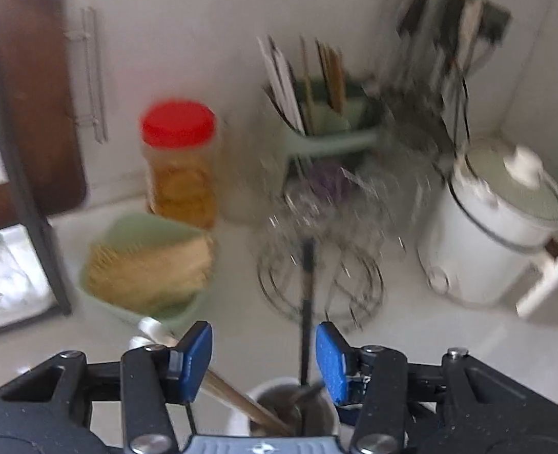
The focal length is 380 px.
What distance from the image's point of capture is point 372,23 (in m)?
0.56

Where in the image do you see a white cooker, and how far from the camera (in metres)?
[495, 237], 0.433 metres

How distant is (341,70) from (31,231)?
0.41 meters

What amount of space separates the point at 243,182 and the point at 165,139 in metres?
0.17

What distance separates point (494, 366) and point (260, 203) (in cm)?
42.2

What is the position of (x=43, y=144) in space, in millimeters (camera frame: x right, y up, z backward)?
(-260, 94, -363)

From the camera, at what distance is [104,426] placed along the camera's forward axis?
0.33 metres

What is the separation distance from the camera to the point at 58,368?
3.17 inches

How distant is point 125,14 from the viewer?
37.1cm

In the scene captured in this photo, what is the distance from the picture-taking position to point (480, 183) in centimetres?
42.5

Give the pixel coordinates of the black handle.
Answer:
[307, 308]

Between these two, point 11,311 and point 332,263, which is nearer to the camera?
point 11,311

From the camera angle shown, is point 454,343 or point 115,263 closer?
point 115,263

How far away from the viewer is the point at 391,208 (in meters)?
0.50

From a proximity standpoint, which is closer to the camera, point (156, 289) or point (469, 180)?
point (156, 289)

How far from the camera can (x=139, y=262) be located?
0.40m

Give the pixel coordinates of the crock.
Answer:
[291, 411]

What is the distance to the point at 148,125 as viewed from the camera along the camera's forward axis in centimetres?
42.8

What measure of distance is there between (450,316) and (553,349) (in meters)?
0.21

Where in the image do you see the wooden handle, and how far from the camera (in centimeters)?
(234,398), 20.9 centimeters

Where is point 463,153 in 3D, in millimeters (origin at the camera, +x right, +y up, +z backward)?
(256, 103, -483)
